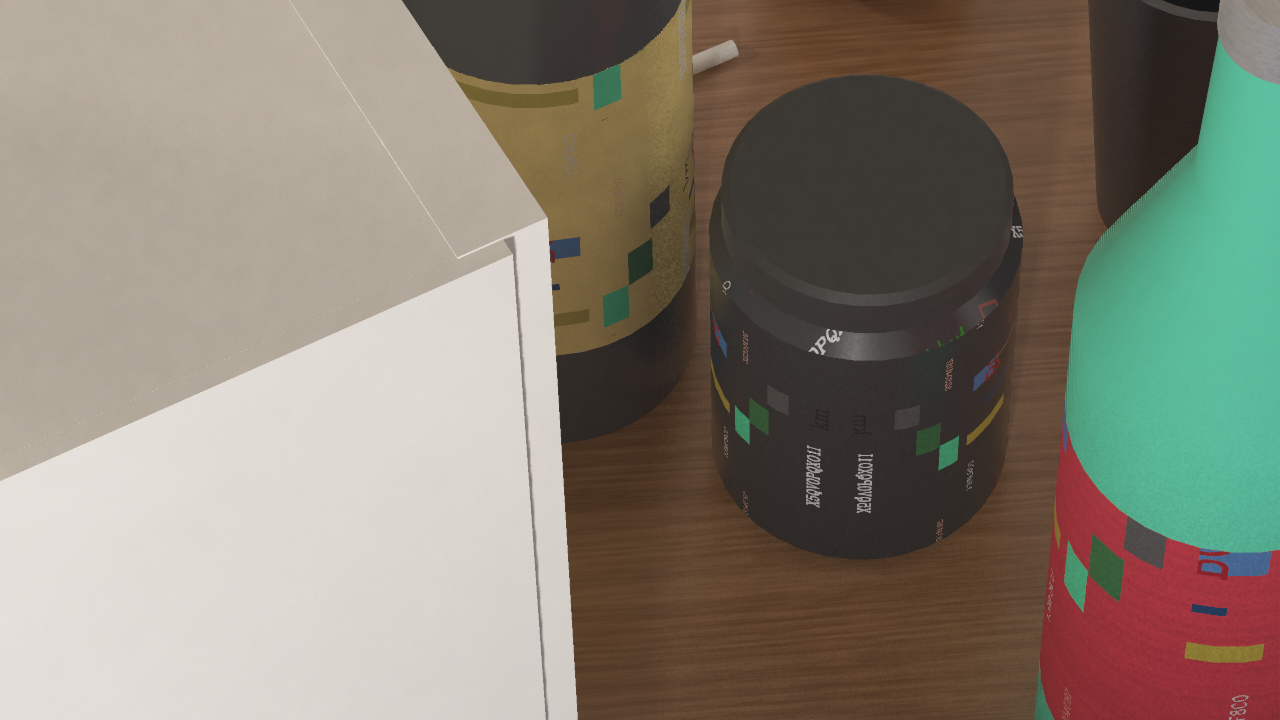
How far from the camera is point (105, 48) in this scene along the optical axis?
774mm

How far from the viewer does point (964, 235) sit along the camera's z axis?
1104 mm

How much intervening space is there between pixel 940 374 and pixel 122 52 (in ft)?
1.263

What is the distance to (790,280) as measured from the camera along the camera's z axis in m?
1.098

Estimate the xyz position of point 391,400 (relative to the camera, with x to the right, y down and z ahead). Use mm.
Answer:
(-41, 7, 761)

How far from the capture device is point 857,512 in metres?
1.161

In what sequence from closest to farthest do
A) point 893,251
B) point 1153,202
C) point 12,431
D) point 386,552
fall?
point 12,431 < point 386,552 < point 1153,202 < point 893,251

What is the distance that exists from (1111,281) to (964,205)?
12.7 cm

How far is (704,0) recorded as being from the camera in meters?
1.296

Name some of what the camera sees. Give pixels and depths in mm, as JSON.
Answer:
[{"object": "jar", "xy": [863, 316], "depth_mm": 1098}]

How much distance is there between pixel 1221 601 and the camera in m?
1.023

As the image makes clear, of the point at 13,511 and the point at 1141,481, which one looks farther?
the point at 1141,481

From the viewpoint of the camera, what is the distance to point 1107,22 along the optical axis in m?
1.167

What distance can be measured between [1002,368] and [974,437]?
20mm

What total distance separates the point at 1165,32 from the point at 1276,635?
0.183m

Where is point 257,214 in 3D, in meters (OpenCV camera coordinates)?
(-0.063, -0.024, 0.753)

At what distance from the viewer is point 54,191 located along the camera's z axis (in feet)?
2.483

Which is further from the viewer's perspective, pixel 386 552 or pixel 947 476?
pixel 947 476
